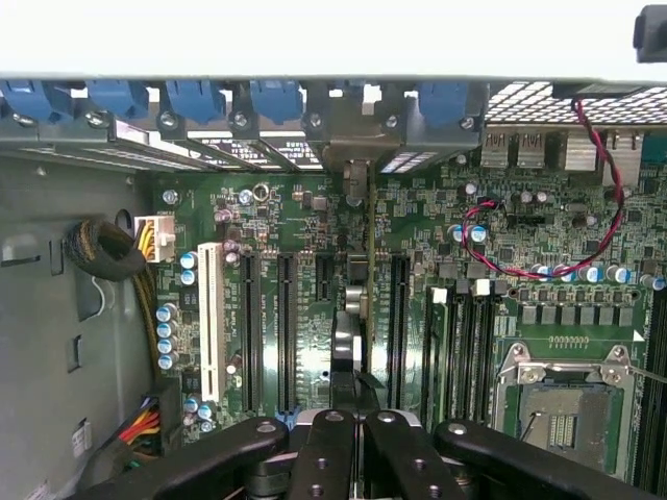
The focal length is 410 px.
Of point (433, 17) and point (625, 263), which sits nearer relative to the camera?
point (433, 17)

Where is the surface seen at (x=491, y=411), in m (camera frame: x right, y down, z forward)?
(0.090, 0.090, 0.232)

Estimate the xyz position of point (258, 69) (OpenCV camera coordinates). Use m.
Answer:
(-0.013, -0.032, 0.070)

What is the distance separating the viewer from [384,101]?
0.361ft

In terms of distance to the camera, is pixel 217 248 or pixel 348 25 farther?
pixel 217 248

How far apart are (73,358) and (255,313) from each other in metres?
0.088

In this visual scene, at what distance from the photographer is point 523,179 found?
0.217 meters

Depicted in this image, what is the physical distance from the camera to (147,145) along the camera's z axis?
135mm

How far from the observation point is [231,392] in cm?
23.3

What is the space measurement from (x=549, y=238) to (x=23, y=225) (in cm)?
24.0

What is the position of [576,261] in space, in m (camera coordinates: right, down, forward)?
(0.133, 0.004, 0.221)

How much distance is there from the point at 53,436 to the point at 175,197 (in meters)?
0.124

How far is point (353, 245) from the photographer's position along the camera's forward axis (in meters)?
0.224

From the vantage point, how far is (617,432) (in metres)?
0.231

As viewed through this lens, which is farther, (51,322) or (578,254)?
(578,254)

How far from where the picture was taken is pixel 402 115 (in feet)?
0.361

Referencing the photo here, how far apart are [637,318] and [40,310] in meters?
0.288

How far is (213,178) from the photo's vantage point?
222 millimetres

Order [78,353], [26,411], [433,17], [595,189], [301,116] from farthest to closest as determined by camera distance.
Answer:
[595,189] > [78,353] > [26,411] > [301,116] > [433,17]

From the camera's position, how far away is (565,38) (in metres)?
0.068

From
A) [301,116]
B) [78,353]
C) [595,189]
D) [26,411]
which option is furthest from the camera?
[595,189]

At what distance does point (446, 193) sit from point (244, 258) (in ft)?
0.373

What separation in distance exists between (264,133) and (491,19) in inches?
2.62
